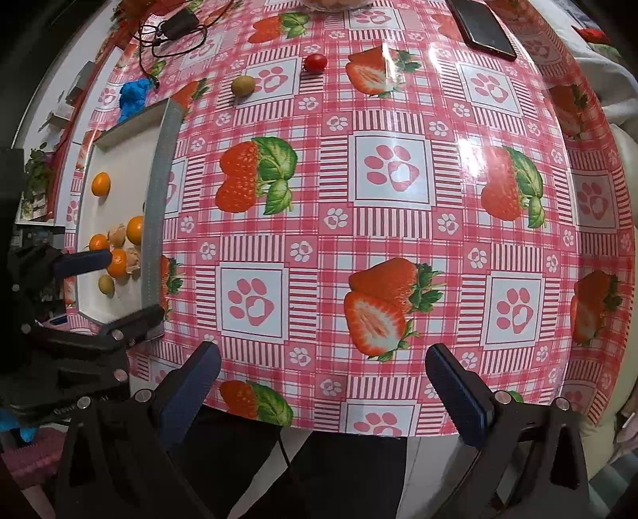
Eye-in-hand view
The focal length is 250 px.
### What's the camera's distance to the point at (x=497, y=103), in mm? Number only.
165

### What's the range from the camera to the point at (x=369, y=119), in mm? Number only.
191

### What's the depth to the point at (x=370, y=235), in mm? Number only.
196

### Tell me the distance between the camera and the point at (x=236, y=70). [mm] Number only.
213

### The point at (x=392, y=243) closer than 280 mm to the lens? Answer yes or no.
yes

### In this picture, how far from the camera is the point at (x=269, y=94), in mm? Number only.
208

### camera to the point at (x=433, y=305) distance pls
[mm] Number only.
190

